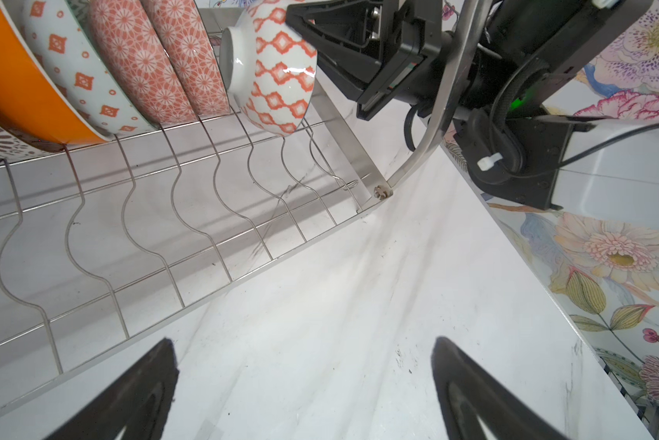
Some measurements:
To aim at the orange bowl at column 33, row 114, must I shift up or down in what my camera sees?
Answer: Up.
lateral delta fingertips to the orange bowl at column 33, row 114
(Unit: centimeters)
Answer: Left 16.3 cm.
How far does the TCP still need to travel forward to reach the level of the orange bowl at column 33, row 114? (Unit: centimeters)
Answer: 10.5 cm.
